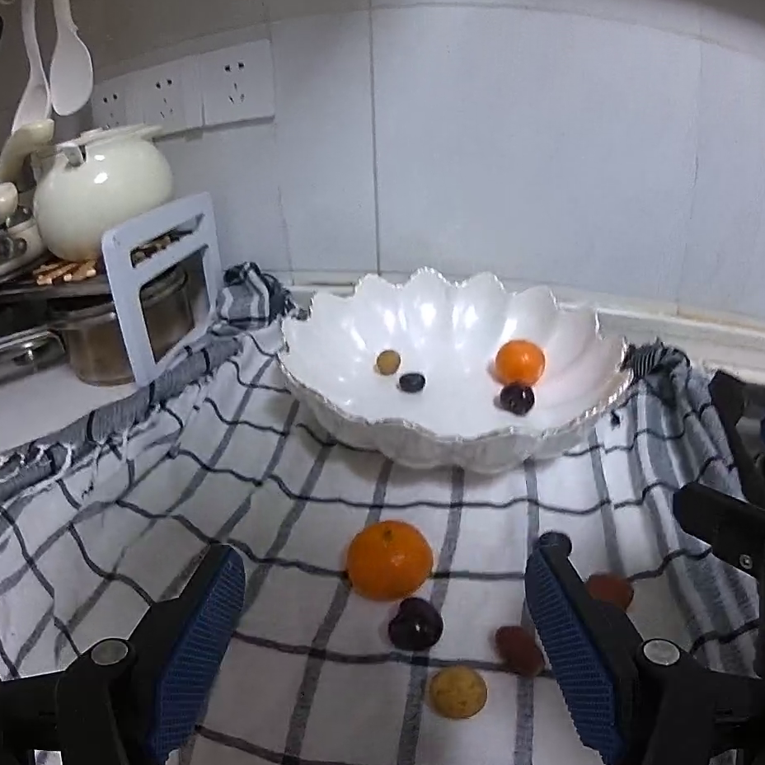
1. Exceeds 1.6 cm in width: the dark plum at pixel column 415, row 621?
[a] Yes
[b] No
a
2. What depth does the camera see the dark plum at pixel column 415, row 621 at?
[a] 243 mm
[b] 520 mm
a
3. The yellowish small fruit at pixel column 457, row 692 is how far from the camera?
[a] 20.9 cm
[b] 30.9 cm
a
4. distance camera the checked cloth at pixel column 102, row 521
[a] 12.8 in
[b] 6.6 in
a
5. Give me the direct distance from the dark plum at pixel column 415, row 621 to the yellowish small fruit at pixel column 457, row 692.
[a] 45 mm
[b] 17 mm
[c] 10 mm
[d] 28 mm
a
